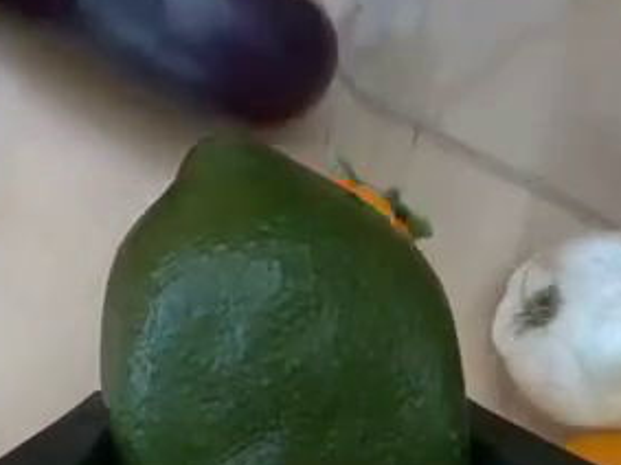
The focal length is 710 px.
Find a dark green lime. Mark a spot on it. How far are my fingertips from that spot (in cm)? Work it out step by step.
Where the fingertips would meet: at (287, 425), depth ≈ 11.0 cm
Dark green lime: at (279, 415), depth ≈ 7.9 cm
Forward = object depth − fingertip depth = 7.9 − 11.0 = -3.1 cm
Right of the fingertips ≈ -0.4 cm
Down from the fingertips ≈ -0.6 cm
Distance = √(forward² + right² + down²) = √((-3.1)² + (-0.4)² + (-0.6)²) = 3.2 cm
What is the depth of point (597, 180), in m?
0.202
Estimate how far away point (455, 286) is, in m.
0.193
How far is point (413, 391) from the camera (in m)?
0.082
